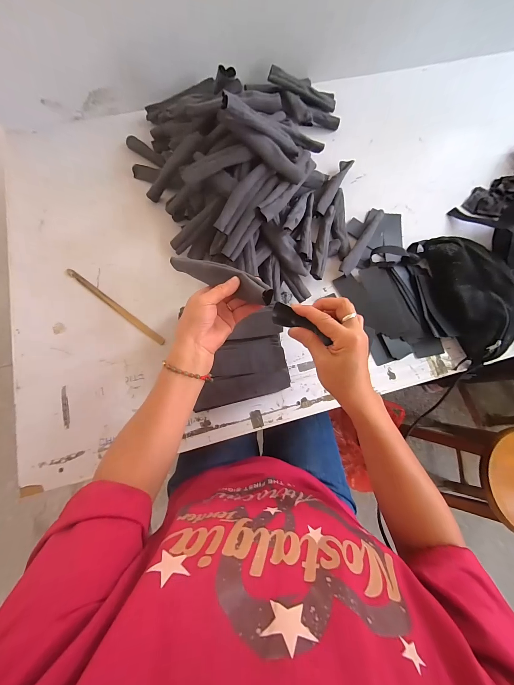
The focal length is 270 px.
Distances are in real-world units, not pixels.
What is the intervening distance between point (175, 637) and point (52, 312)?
0.59 metres

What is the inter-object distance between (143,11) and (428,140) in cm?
74.4

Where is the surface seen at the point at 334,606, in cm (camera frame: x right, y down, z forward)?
(6.2, 21.0, 21.5)

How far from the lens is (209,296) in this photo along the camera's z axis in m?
0.36

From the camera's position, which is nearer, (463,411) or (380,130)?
(380,130)

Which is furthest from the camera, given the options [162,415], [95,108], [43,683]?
[95,108]

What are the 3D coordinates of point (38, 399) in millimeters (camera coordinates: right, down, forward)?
(-416, 108, 516)

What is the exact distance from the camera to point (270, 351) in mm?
488

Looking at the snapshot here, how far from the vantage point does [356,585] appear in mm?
236

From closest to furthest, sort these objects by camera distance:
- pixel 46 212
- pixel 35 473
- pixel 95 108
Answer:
pixel 35 473
pixel 46 212
pixel 95 108

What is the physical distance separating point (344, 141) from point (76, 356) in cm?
84.0

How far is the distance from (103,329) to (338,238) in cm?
54.5

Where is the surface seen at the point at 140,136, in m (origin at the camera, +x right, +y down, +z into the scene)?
(-0.292, -0.518, 0.682)

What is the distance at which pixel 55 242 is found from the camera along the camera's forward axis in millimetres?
608

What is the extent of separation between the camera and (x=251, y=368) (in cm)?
48.6

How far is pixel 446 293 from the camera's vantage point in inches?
23.50

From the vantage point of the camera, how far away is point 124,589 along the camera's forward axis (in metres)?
0.22

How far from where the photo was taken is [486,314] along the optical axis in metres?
0.54

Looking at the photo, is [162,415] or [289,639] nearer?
[289,639]

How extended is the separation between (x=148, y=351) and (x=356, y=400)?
406 millimetres

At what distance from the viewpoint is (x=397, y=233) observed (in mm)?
651

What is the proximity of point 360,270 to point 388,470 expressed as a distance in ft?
1.41
